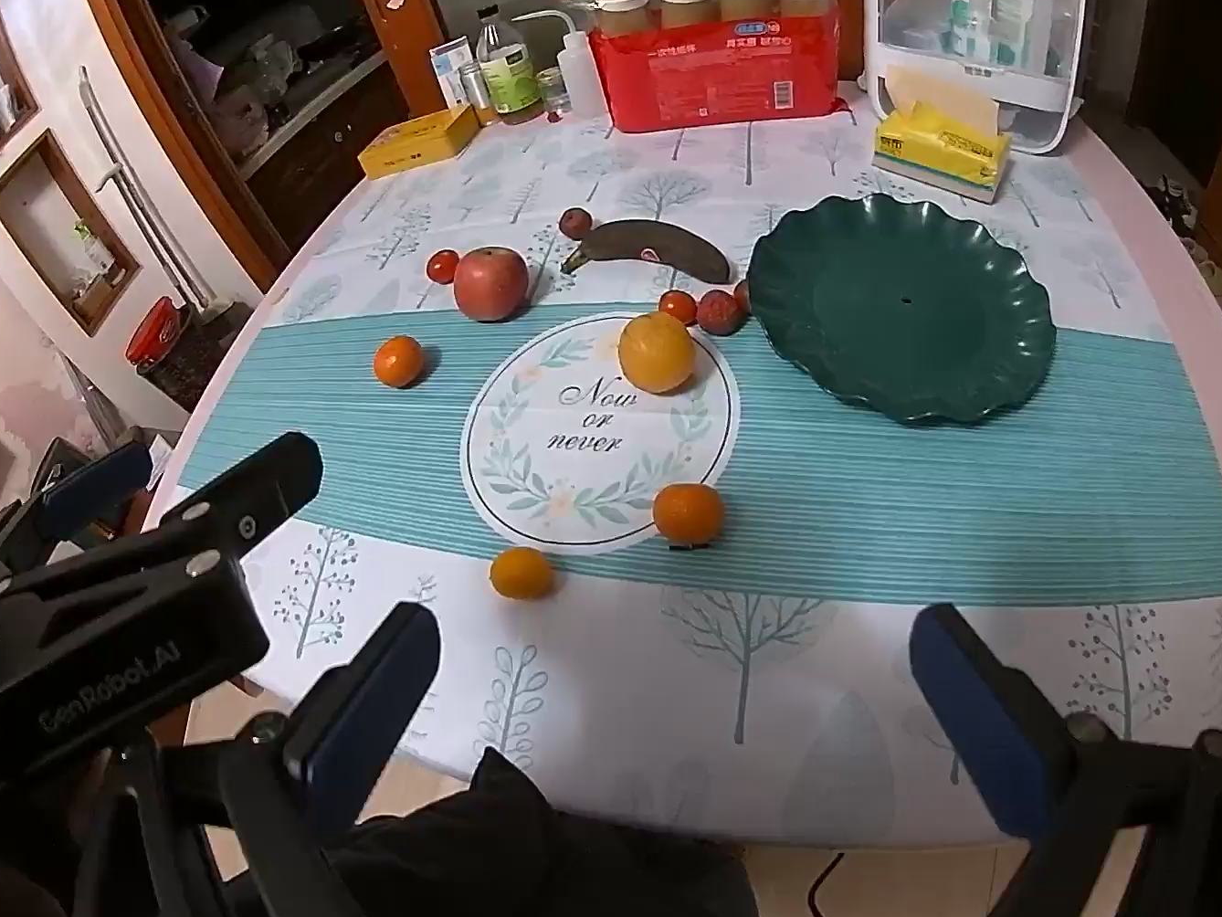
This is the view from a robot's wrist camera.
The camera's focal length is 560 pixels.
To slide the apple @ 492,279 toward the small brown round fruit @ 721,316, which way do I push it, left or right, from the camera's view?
right
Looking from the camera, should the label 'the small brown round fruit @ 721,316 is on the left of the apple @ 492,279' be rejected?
yes
